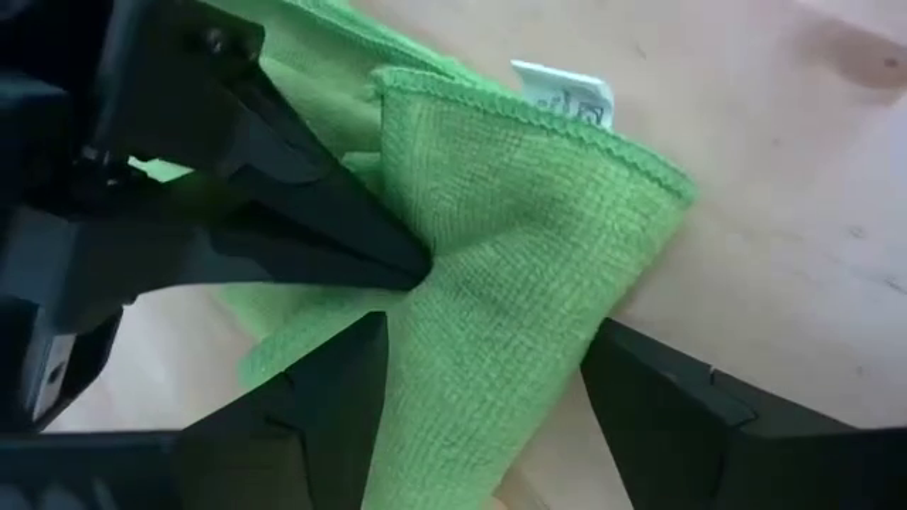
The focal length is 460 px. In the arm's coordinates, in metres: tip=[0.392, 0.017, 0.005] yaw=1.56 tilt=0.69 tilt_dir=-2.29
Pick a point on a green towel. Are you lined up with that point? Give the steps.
Green towel: pixel (543, 206)
Spot straight below the gripper: (496, 333)
Gap right in the picture ~ 0.015 m
Gap up in the picture ~ 0.028 m
Picture right, in the arm's axes = (cos(yaw), sin(yaw)) = (cos(1.56), sin(1.56)) = (0.011, 1.000)
Picture up, in the arm's axes = (-sin(yaw), cos(yaw)) = (-1.000, 0.011)
Move = gap right * picture right + gap up * picture up = 0.015 * (0.011, 1.000) + 0.028 * (-1.000, 0.011) = (-0.028, 0.015) m
Goal = tip + move = (0.392, 0.017) + (-0.028, 0.015) = (0.364, 0.032) m
Length of the move = sqrt((-0.028)**2 + 0.015**2) = 0.032 m
Lined up (within 0.02 m)? 0.032 >= 0.02, so no
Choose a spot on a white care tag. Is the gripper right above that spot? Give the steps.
White care tag: pixel (574, 94)
Spot straight below the gripper: (496, 333)
Gap right in the picture ~ 0.020 m
Gap up in the picture ~ 0.052 m
Picture right, in the arm's axes = (cos(yaw), sin(yaw)) = (cos(1.56), sin(1.56)) = (0.011, 1.000)
Picture up, in the arm's axes = (-sin(yaw), cos(yaw)) = (-1.000, 0.011)
Move = gap right * picture right + gap up * picture up = 0.020 * (0.011, 1.000) + 0.052 * (-1.000, 0.011) = (-0.052, 0.021) m
Goal = tip + move = (0.392, 0.017) + (-0.052, 0.021) = (0.340, 0.038) m
Length of the move = sqrt((-0.052)**2 + 0.021**2) = 0.056 m
Lined up (within 0.02 m)? 0.056 >= 0.02, so no
